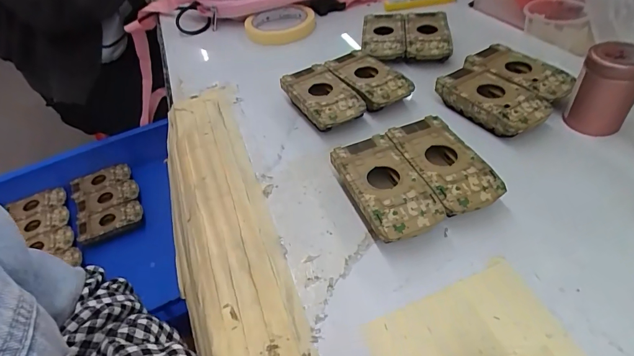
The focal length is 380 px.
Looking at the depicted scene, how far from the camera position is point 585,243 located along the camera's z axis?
0.26m

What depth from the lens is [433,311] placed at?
234 millimetres

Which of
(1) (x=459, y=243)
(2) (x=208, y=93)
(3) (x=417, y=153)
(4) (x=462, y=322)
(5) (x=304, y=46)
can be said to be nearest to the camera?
(4) (x=462, y=322)

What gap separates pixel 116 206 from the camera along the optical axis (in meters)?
0.63

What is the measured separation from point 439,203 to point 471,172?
0.04m

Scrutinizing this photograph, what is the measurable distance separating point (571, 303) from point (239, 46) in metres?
0.50

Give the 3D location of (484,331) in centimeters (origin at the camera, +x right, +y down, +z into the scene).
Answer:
(9.7, 8.9, 22.4)

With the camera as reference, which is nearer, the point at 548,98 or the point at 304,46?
the point at 548,98

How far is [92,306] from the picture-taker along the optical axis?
0.27 metres

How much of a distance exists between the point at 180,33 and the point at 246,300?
46.5cm

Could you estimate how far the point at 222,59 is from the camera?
23.41 inches

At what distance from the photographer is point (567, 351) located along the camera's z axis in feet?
0.70

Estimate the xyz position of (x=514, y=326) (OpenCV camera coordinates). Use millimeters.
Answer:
(115, 87, 225)

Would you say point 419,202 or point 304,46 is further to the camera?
point 304,46

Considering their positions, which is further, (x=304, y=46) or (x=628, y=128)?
(x=304, y=46)

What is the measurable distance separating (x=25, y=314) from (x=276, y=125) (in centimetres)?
25.5

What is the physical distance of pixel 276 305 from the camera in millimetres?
248

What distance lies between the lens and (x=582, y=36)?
15.55 inches

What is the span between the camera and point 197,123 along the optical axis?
39.5 centimetres

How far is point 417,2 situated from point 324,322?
474 mm

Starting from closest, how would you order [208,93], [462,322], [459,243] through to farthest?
[462,322]
[459,243]
[208,93]

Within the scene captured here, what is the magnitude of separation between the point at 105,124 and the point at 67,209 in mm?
350

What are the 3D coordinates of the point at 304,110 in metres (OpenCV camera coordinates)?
(-0.012, -0.066, 0.375)
